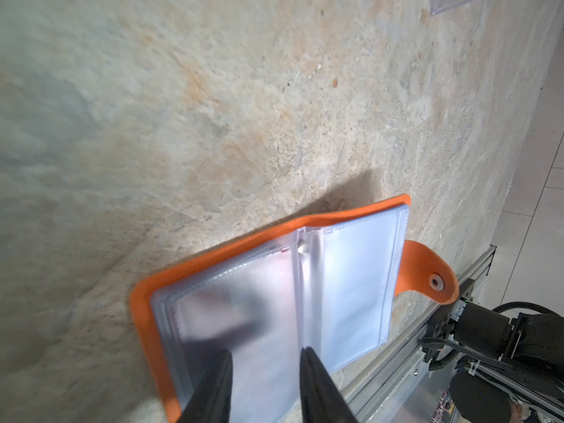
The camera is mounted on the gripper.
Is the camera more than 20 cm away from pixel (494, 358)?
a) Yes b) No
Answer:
a
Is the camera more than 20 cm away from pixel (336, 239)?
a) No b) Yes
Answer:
a
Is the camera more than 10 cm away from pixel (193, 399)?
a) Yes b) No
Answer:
b
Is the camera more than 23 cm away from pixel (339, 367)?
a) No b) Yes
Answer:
a
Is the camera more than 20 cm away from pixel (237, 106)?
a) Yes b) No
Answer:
b
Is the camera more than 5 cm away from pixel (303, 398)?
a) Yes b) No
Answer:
a
